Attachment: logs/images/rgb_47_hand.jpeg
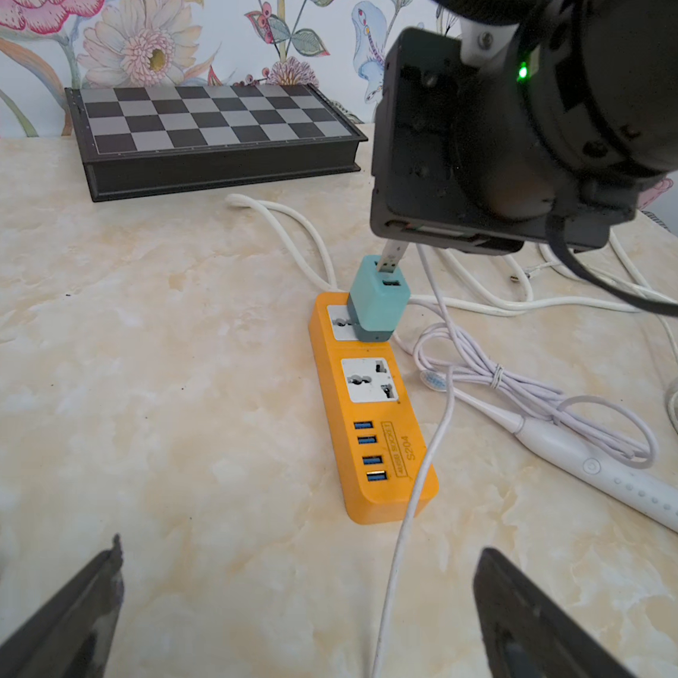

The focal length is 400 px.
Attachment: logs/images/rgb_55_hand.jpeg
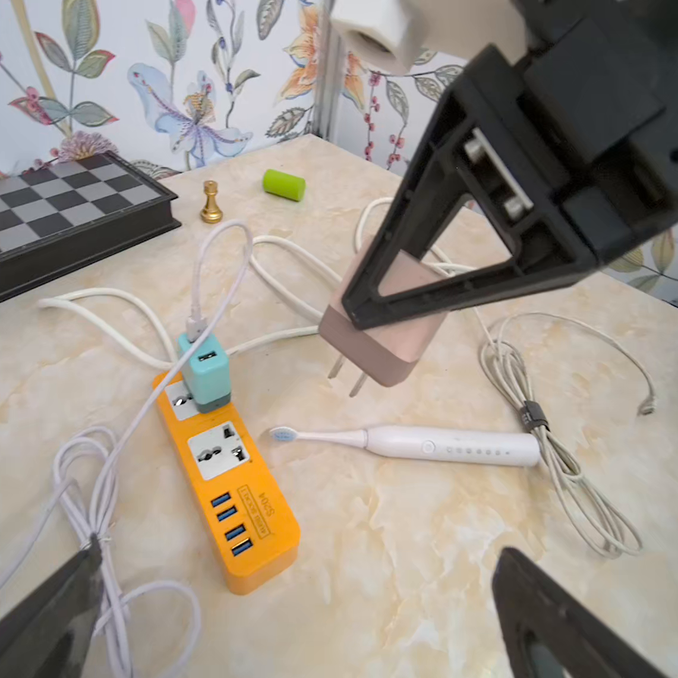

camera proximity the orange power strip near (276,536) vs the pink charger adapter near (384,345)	The pink charger adapter
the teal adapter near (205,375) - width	0.031m
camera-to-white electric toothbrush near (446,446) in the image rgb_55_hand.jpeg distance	0.306m
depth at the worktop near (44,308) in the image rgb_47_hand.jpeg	0.305m
